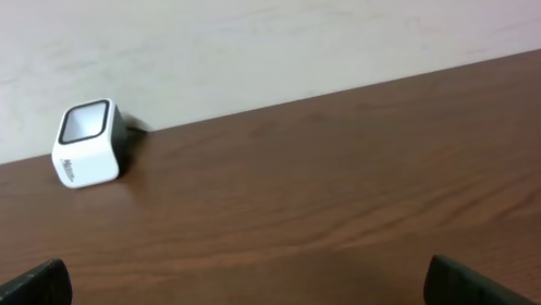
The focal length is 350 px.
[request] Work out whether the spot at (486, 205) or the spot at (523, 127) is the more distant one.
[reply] spot at (523, 127)
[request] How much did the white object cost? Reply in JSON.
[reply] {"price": null, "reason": "can't tell from the photo"}
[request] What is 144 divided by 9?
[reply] It's 16.
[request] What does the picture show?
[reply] A small white device with a dark-rimmed, glossy top sits on a brown wood-grain surface near a pale wall, with dark gripper tips at the lower corners.
